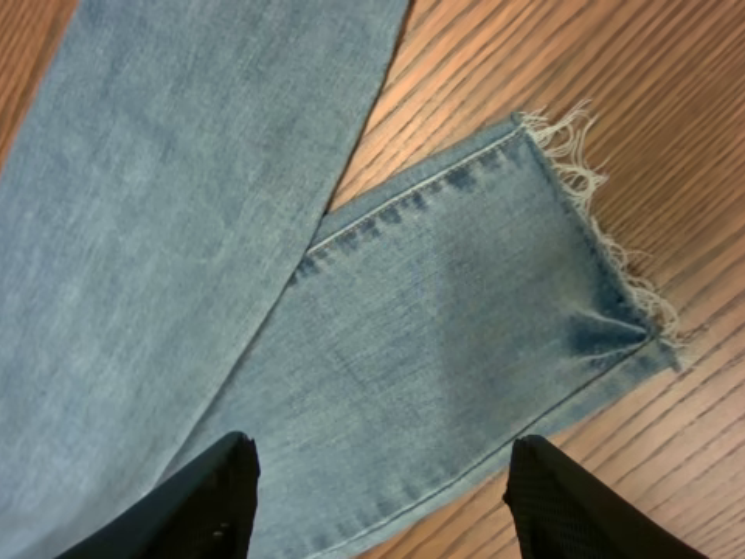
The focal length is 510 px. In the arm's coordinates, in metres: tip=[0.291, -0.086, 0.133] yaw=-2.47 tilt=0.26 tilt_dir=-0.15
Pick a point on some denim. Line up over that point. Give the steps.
Denim: pixel (402, 325)
Where the gripper would land: (439, 282)
Offset right in the image: about -0.016 m
Offset up in the image: about -0.022 m
Image right, in the arm's axes = (cos(yaw), sin(yaw)) = (cos(-2.47), sin(-2.47)) = (-0.783, -0.622)
Image up, in the arm's axes = (-sin(yaw), cos(yaw)) = (0.622, -0.783)
Move = offset right * image right + offset up * image up = -0.016 * (-0.783, -0.622) + (-0.022) * (0.622, -0.783) = (-0.001, 0.027) m
Target = tip + move = (0.291, -0.086) + (-0.001, 0.027) = (0.290, -0.059) m
Distance to move = sqrt((-0.001)^2 + 0.027^2) = 0.027 m
Lined up before moving (within 0.02 m)? 0.027 >= 0.02, so no
